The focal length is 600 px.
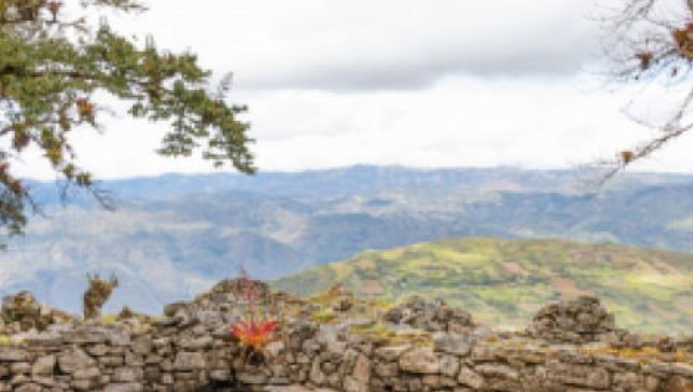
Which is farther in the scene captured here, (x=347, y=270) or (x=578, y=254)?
(x=578, y=254)

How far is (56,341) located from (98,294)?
9885 millimetres

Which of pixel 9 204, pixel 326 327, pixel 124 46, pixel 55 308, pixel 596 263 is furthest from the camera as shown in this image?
pixel 596 263

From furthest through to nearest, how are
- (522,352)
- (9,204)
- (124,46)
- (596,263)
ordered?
(596,263) → (9,204) → (124,46) → (522,352)

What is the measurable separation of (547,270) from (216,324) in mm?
47918

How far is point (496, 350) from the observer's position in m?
6.77

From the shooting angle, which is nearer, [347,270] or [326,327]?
[326,327]

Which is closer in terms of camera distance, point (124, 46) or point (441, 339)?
point (441, 339)

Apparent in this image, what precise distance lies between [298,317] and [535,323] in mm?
7456

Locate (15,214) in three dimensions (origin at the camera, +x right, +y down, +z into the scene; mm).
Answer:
(-11758, 644, 20112)

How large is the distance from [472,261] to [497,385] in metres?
48.4

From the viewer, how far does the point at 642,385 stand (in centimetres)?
624

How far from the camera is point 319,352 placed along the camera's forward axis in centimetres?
837

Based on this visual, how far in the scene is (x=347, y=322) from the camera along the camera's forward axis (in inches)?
337

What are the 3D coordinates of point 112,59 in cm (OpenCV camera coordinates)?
(-652, -377, 1638)

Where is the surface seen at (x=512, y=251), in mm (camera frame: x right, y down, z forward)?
(15543, 5496, 60043)

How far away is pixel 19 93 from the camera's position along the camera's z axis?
15512mm

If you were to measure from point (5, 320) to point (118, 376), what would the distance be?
6901mm

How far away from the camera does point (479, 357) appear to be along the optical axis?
6.84 meters

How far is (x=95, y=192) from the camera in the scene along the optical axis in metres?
19.4

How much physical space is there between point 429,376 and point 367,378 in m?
0.89

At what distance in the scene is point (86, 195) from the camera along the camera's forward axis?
1944 cm

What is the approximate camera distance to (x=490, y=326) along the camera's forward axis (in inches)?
523
